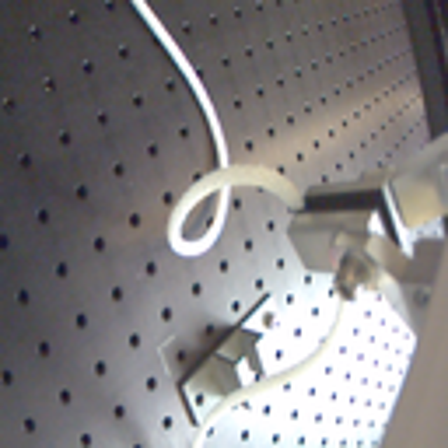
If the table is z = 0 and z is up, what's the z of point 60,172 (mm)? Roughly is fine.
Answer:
~0 millimetres
